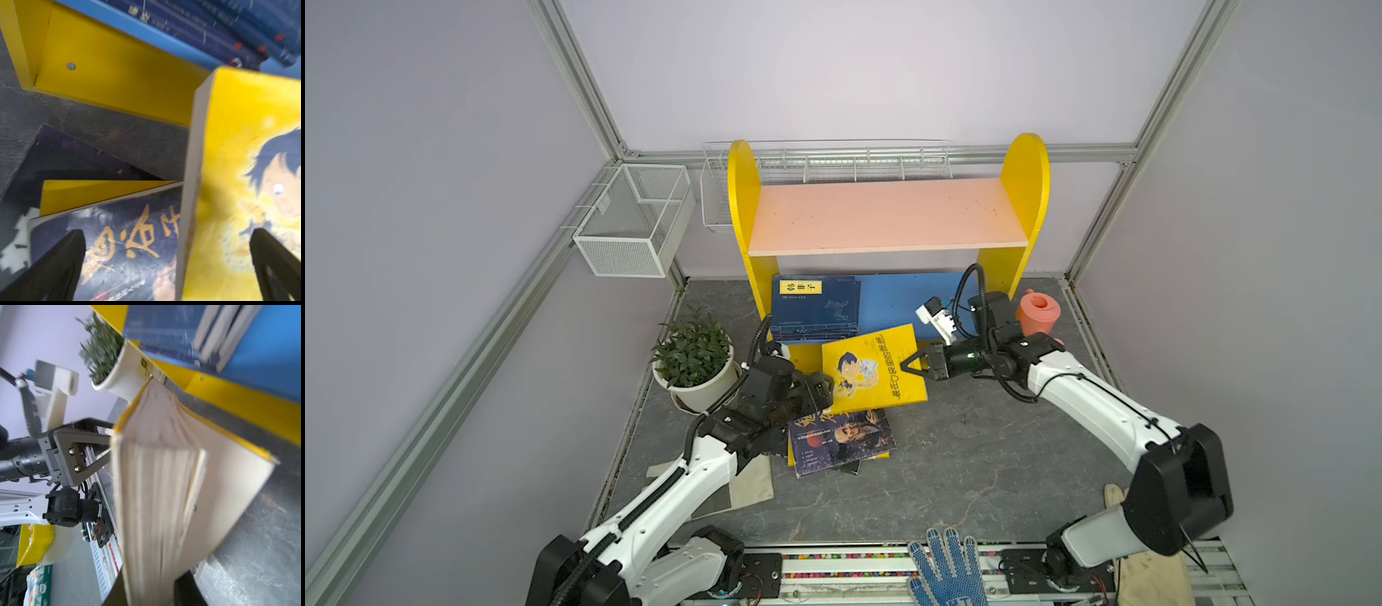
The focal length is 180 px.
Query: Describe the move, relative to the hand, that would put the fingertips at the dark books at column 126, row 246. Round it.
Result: 0.03 metres to the left / 0.06 metres down / 0.04 metres forward
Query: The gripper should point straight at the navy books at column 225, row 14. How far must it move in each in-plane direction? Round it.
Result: 0.04 metres to the right / 0.10 metres up
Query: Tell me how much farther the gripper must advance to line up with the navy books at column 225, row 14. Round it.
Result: ~0.07 metres
